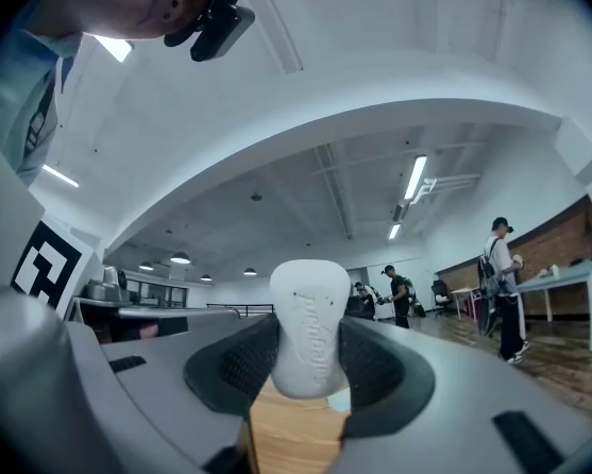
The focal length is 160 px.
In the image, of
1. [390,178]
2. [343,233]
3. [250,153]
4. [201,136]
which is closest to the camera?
[250,153]

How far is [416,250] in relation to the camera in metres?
4.84

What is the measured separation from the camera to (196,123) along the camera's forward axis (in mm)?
1875

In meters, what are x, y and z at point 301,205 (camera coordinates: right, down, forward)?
(0.128, -0.785, 3.952)

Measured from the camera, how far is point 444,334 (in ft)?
6.62

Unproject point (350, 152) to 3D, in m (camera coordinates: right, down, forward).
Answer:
(0.886, -1.421, 2.407)

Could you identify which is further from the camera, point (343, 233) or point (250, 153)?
point (343, 233)

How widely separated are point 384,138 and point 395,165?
788mm

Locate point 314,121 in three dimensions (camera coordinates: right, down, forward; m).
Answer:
(0.101, -0.718, 0.868)

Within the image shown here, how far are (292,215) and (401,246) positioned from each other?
406.6cm

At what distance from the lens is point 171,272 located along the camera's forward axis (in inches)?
222.75

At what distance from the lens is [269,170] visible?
9.519 ft

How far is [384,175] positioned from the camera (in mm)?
2912

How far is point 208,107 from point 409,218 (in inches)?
212.98

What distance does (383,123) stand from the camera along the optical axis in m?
0.82

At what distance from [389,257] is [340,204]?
3.02 meters

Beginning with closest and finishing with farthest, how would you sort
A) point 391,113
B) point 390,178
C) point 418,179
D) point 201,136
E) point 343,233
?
1. point 391,113
2. point 201,136
3. point 418,179
4. point 390,178
5. point 343,233

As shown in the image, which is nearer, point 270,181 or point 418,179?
point 418,179

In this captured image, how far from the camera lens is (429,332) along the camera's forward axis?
237.4cm

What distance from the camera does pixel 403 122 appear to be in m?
0.79

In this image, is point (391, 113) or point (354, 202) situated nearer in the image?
point (391, 113)

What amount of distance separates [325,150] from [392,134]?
110.9 cm

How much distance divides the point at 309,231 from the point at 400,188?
2.98 metres
